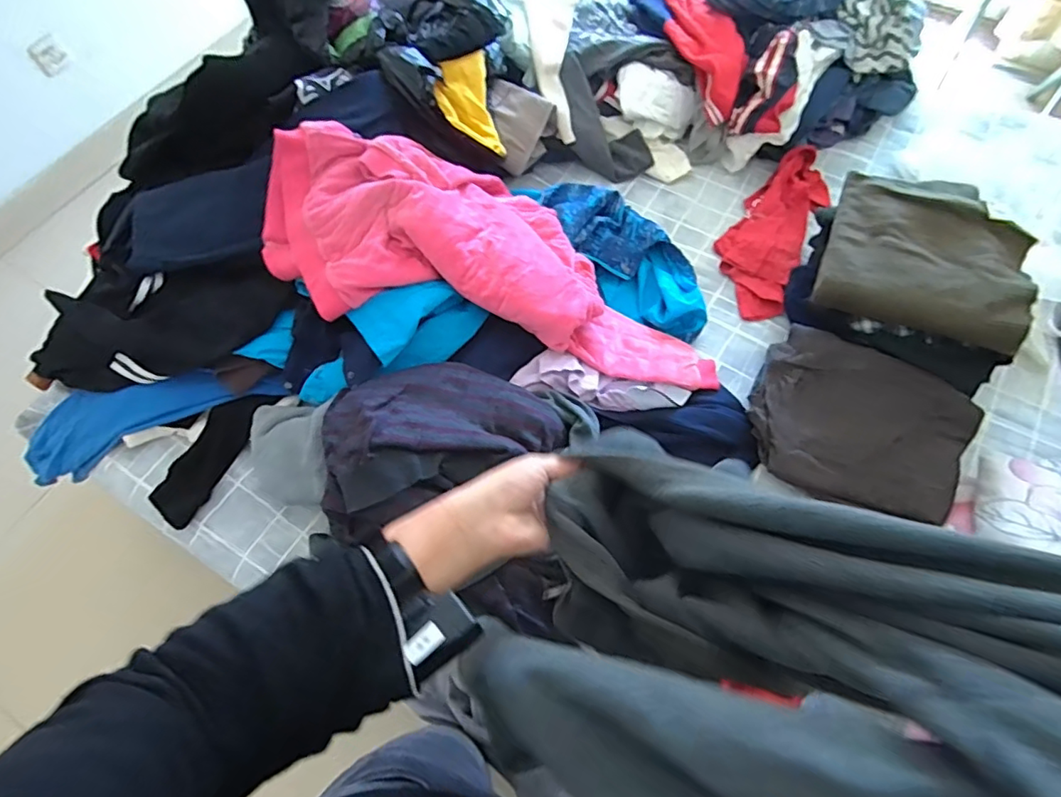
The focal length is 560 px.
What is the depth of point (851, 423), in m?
0.892
